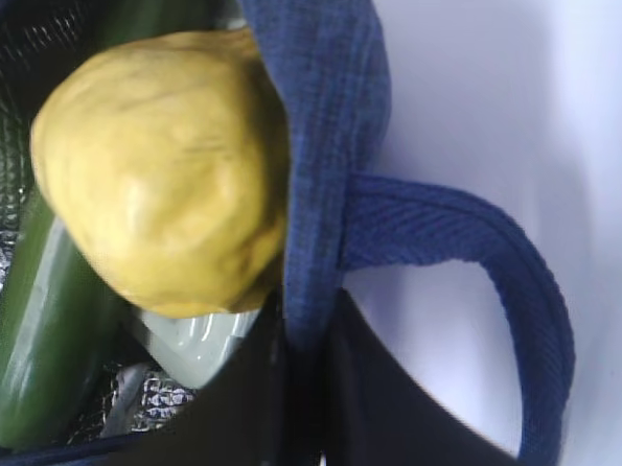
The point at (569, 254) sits 16 centimetres from the camera.
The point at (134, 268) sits 11 centimetres from the camera.
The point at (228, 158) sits 10 centimetres from the camera.
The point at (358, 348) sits 9 centimetres from the camera.
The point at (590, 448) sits 15 centimetres from the camera.
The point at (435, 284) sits 18 centimetres from the camera.
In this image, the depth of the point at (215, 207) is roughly 10 centimetres.
